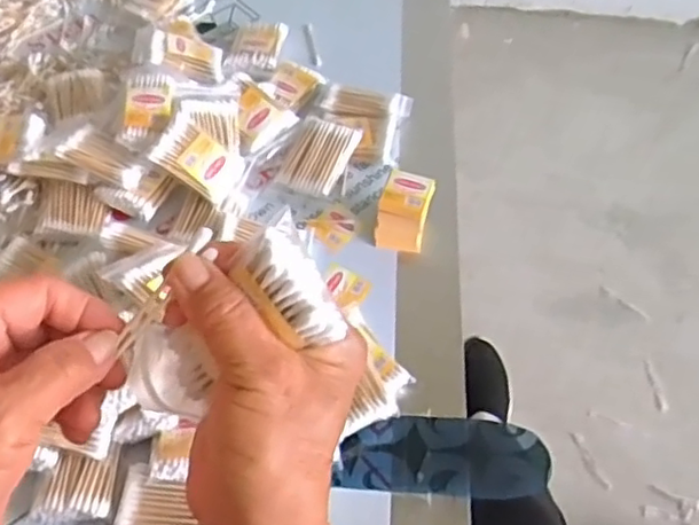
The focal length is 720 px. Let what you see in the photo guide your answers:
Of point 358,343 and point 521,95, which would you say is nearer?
point 358,343

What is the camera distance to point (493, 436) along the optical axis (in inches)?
21.61

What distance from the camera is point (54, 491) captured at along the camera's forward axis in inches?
19.68

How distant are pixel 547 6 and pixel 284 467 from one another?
5.093 feet

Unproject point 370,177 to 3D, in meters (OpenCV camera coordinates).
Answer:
(0.021, -0.083, 0.696)

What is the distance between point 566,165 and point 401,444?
913 mm

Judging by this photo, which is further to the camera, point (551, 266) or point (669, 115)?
point (669, 115)

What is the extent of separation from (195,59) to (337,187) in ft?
0.658

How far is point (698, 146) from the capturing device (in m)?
1.372

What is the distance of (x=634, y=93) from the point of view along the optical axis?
1.456 m

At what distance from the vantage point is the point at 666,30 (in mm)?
1551

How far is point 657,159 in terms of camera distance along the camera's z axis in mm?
1360

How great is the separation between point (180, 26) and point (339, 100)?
20.5 cm

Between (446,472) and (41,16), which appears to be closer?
(446,472)

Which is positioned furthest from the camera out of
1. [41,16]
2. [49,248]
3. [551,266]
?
[551,266]

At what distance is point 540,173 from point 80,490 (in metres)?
1.012

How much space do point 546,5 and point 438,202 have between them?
1102 mm

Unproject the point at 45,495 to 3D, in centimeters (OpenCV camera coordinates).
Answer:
(-21.2, 16.2, 50.0)

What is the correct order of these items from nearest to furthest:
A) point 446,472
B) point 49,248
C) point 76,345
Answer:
point 76,345 → point 446,472 → point 49,248

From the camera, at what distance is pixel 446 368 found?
22.77 inches

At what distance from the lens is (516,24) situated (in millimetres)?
1553

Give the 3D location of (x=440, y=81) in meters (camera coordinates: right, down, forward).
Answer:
(0.101, -0.199, 0.792)

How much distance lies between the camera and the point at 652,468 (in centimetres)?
101.0
